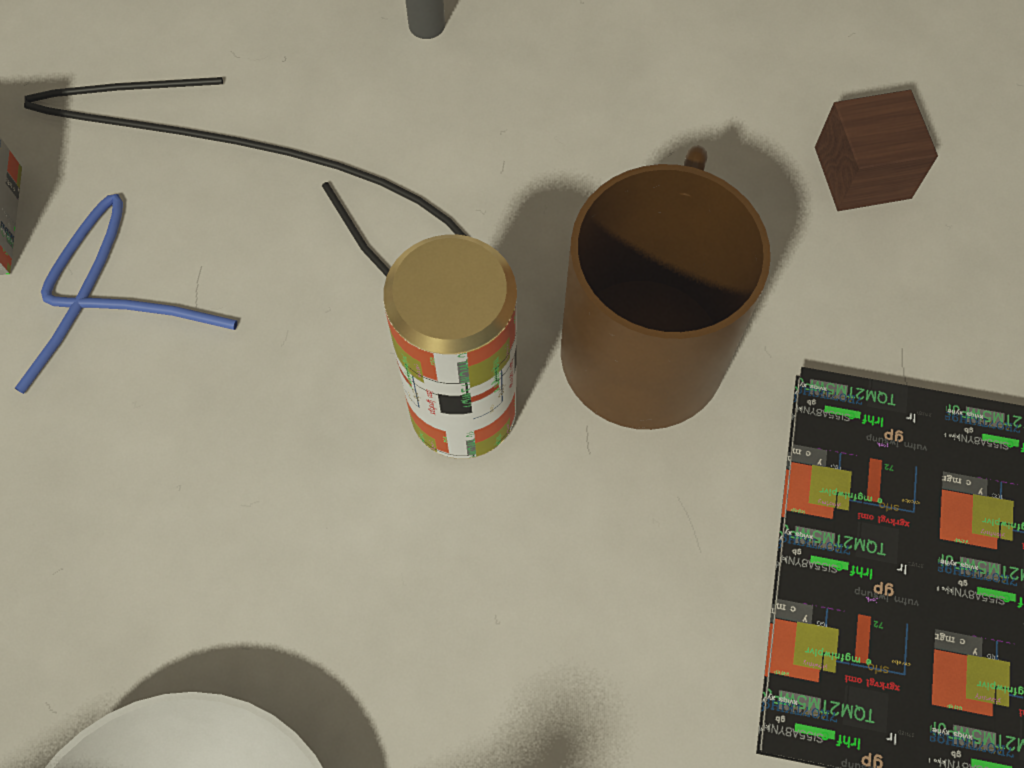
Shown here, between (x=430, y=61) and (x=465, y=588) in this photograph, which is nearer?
(x=465, y=588)

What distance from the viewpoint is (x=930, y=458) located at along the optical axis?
1.762 feet

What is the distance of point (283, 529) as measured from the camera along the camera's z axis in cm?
53.6

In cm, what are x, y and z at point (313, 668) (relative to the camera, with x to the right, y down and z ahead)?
(-9.1, 13.1, 51.1)

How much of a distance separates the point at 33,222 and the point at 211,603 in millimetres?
238

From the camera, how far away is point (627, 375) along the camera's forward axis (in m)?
0.500

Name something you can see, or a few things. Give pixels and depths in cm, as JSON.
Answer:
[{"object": "can", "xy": [455, 342], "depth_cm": 42.8}, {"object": "block", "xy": [875, 150], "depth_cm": 56.9}]

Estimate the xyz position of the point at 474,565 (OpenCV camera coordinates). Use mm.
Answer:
(-18, 87, 529)

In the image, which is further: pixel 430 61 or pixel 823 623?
pixel 430 61

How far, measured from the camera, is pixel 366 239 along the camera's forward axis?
1.962 ft

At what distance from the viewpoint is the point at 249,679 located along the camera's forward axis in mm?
509

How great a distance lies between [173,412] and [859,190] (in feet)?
1.227

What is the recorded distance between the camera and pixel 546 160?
2.026 feet

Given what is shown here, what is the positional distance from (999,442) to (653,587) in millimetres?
184

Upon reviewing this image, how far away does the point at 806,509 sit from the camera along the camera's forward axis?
1.730ft

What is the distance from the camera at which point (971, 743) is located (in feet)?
1.596

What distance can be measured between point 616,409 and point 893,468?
0.136 m

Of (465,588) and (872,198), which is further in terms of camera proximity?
(872,198)
